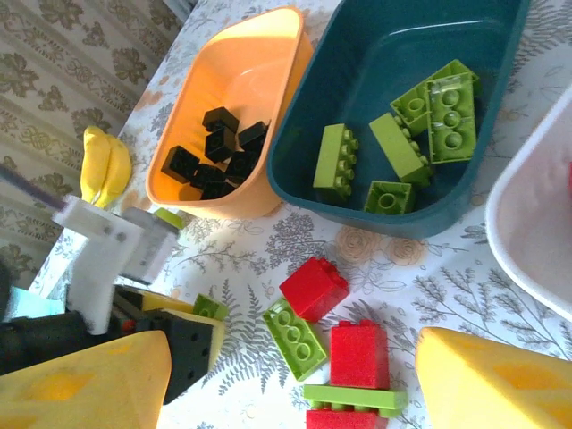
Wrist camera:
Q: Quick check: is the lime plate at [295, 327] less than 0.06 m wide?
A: yes
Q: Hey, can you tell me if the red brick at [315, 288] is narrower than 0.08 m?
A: yes
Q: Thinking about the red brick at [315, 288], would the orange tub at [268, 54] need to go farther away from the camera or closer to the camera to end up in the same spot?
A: closer
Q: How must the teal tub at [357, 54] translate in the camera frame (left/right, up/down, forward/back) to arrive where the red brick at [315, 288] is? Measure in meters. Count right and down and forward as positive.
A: (-0.052, 0.223, -0.095)
